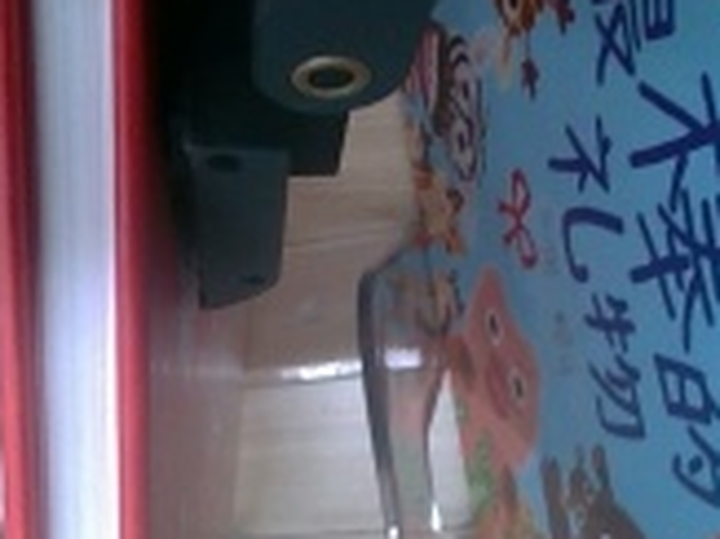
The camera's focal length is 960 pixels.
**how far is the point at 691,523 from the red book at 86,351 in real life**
The straight-line distance between the red book at 86,351 and the point at 691,523 is 13.1 centimeters.

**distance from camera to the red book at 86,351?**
The z-distance from the camera to the red book at 86,351 is 7.7 centimeters.

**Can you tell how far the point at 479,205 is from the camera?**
The range from the camera to the point at 479,205 is 25.4 centimeters.

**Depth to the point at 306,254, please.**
From the lens, the point at 306,254 is about 32.5 centimeters away.

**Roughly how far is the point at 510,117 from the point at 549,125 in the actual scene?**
The vector from the point at 510,117 to the point at 549,125 has a length of 2.2 centimeters.

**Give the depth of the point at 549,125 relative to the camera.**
The camera is separated from the point at 549,125 by 20.4 centimeters.

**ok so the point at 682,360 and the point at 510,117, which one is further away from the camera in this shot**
Checking the point at 682,360 against the point at 510,117, the farther from the camera turns out to be the point at 510,117.

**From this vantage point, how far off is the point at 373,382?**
The camera is separated from the point at 373,382 by 19.8 centimeters.

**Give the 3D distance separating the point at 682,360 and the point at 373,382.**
The distance from the point at 682,360 to the point at 373,382 is 5.9 centimeters.

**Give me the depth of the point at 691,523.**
The distance from the camera to the point at 691,523 is 17.5 centimeters.

